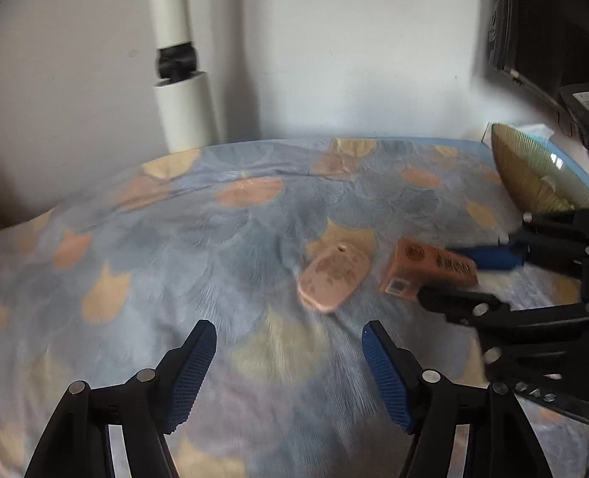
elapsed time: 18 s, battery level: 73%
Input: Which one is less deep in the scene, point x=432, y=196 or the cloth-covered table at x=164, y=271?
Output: The cloth-covered table at x=164, y=271 is closer.
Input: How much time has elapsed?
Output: 18 seconds have elapsed.
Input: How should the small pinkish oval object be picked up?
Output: Grip its sides gently.
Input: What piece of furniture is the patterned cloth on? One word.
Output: Table
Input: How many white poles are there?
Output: There is one white pole.
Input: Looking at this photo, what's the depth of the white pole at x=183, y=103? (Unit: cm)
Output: The depth is 16.8 centimeters.
